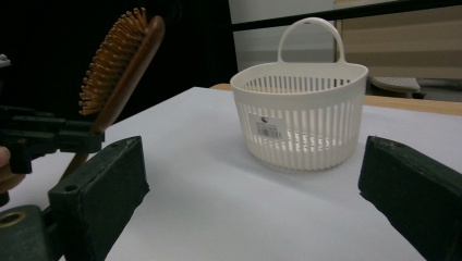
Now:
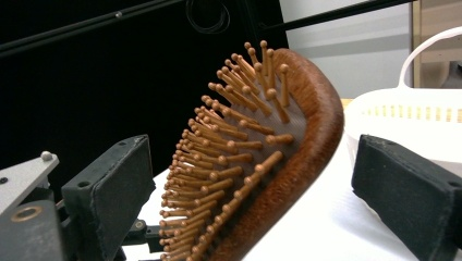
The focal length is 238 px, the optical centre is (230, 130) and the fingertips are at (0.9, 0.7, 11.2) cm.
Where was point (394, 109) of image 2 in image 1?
[272, 79]
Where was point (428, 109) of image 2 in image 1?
[295, 78]
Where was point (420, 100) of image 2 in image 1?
[290, 71]
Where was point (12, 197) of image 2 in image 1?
out of view
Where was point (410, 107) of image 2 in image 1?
[283, 77]
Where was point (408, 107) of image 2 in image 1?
[282, 77]
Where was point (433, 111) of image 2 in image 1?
[299, 80]
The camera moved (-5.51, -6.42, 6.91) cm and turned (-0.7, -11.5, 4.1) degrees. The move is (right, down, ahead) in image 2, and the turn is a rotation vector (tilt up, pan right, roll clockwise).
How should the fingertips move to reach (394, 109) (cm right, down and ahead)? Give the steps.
Match in image 1: (272, 79)
Lens distortion: small
Corrected for the turn = (272, 79) rotated by (0.7, 11.5, -4.1) degrees = (320, 68)
Shift in x = 320 - 394 = -74 px
Pixels from centre = 320 - 230 = 90 px
Depth = (focal length * move right - pixels from centre * move ahead) / shift = (238 * (-5.51) - 90 * 6.91) / (-74) = (-1311.38 - 621.9) / (-74) = -1933.28 / (-74) = 26.1 cm
Right of the camera ~ 18.3 cm
Down from the camera ~ -2.3 cm
Offset = (right, down, depth) - fingertips = (18.3, -2.3, 26.1) - (0.9, 0.7, 11.2) = (17.4, -3.0, 14.9) cm
If I closed now, would that point be between the fingertips? no
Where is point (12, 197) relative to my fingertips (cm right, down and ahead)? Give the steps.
Match in image 1: out of view, so can't triangulate
Depth by eye ~ 13.3 cm
Right of the camera = (x - centre x) * depth / focal length = (12 - 230) * 13.3 / 238 = -12.2 cm
Down from the camera = (y - centre y) * depth / focal length = (197 - 130) * 13.3 / 238 = 3.7 cm
Offset = (right, down, depth) - fingertips = (-12.2, 3.7, 13.3) - (0.9, 0.7, 11.2) = (-13.1, 3.0, 2.1) cm
If I closed now, would that point be between the fingertips? no
